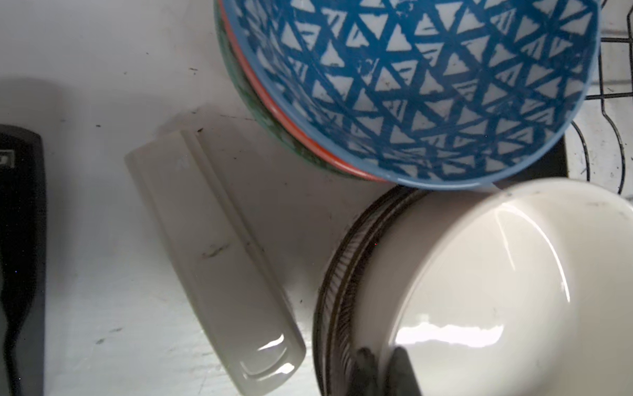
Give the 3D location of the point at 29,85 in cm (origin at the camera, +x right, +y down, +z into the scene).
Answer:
(-11.4, -4.4, 16.3)

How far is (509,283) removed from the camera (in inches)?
5.38

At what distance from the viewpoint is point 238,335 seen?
0.469ft

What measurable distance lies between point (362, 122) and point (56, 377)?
15.9 centimetres

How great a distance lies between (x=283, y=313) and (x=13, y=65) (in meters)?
0.142

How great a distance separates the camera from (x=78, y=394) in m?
0.176

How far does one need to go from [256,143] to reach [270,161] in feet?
0.035

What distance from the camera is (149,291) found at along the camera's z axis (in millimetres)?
178

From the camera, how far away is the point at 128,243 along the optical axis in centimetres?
17.5

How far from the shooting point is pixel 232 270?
14.3 cm

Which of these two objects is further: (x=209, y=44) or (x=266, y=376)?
(x=209, y=44)

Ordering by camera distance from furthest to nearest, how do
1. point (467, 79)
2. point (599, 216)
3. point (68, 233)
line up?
point (68, 233) > point (467, 79) > point (599, 216)

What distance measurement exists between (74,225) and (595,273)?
0.211 metres

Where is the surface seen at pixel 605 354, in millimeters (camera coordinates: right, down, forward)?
(111, 56, 124)

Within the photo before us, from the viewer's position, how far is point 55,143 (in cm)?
16.7

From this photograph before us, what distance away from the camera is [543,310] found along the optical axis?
137 mm

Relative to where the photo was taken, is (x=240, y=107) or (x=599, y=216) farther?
(x=240, y=107)

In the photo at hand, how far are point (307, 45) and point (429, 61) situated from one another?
5.1 cm

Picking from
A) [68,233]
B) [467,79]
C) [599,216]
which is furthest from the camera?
[68,233]

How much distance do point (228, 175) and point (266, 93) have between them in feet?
0.322

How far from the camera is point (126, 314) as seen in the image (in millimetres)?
177

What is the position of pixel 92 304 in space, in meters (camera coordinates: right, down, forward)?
(-0.091, 0.040, 0.174)

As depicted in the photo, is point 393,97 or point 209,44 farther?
point 209,44
